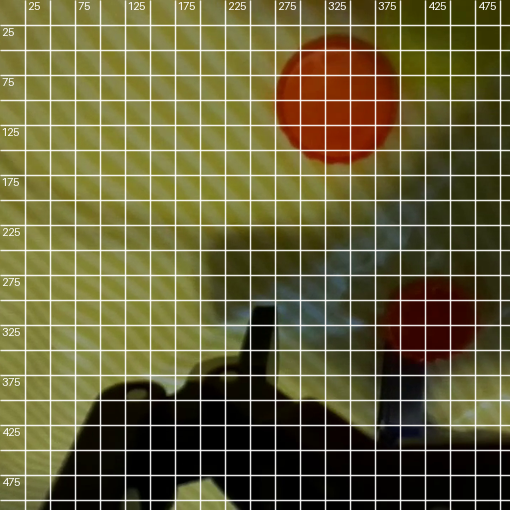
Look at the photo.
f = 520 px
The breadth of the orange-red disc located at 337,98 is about 3.2 cm.
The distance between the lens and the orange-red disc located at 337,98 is 13.4 cm.
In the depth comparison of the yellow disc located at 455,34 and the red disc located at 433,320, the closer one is the yellow disc.
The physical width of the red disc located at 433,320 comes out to 3.2 cm.
